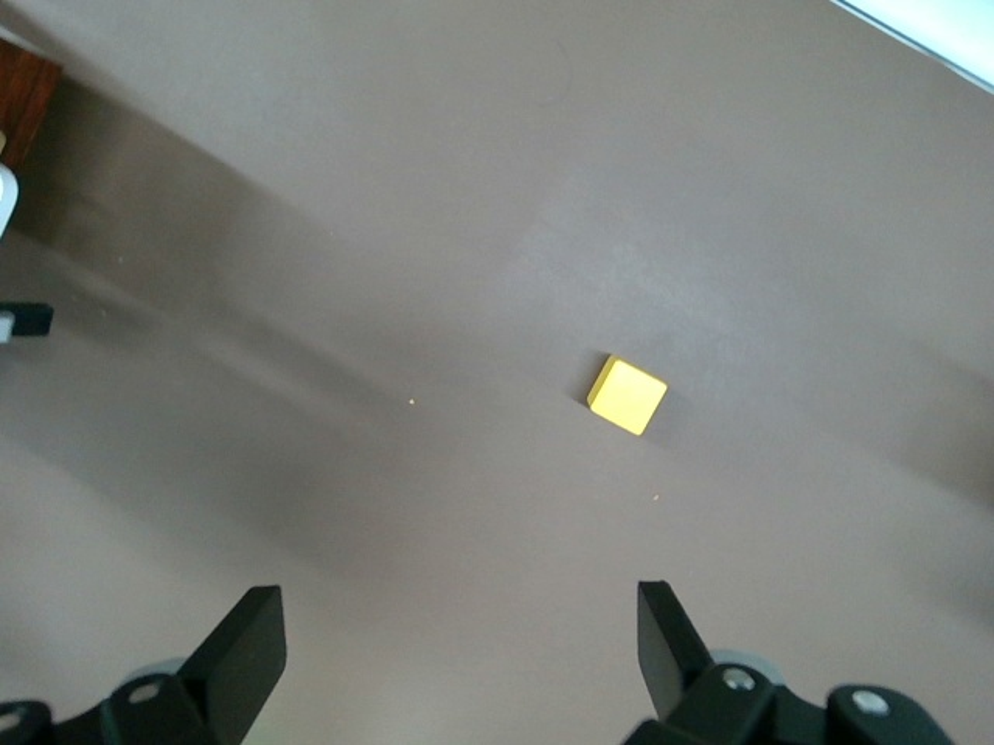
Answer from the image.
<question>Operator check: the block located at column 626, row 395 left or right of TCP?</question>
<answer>Right</answer>
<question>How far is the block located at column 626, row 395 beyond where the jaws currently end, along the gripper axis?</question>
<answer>34.6 cm</answer>
